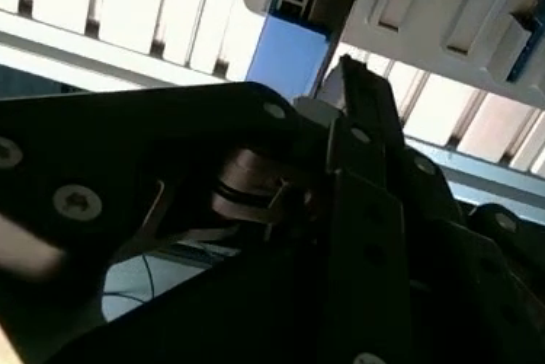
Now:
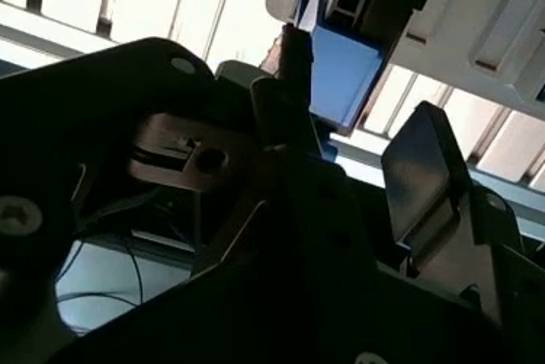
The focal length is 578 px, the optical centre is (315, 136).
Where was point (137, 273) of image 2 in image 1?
[148, 271]
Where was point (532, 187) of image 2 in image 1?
[512, 166]
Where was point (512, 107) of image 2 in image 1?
[486, 89]
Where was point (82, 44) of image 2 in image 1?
[73, 45]
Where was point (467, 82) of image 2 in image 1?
[440, 66]
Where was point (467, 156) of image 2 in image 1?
[446, 138]
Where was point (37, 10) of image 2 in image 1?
[28, 15]
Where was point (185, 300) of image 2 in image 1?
on the gripper
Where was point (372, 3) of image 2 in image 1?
out of view
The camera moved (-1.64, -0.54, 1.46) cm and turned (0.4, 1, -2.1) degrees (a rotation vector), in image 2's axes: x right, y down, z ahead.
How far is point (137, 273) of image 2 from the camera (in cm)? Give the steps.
Same point in image 1: (148, 271)
Lens distortion: small
Without the rotation = (148, 271) rotated by (-0.4, -1, 2.1) degrees = (132, 270)
Disparity in x = 132 - 137 = -5 px, too small to triangulate
Depth ≈ 132.5 cm
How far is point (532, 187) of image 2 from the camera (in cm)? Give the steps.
Same point in image 1: (512, 166)
Lens distortion: small
Without the rotation = (512, 166) rotated by (-0.4, -1, 2.1) degrees = (500, 177)
Disparity in x = 500 - 532 = -32 px
Pixels from centre = 500 - 315 = 185 px
Depth = (focal length × move right - pixels from centre × move ahead) / disparity = (578 × (-1.64) - 185 × 1.46) / (-32) = (-947.92 - 270.1) / (-32) = -1218.02 / (-32) = 38.1 cm
